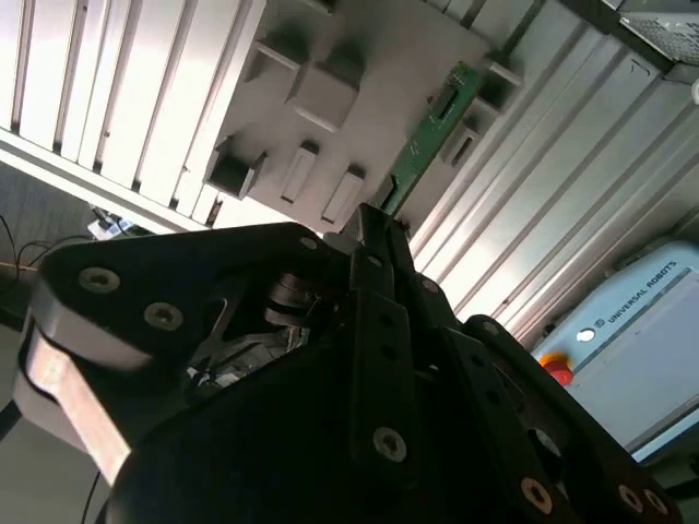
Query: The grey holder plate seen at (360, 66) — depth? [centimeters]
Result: 35.3 centimeters
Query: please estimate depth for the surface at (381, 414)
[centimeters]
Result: 7.0 centimeters
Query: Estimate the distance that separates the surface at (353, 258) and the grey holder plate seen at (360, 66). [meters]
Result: 0.278 meters
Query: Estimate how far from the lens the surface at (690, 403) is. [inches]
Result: 19.3 inches
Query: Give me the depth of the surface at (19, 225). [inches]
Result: 57.2 inches
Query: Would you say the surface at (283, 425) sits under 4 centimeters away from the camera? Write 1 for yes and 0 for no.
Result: 0
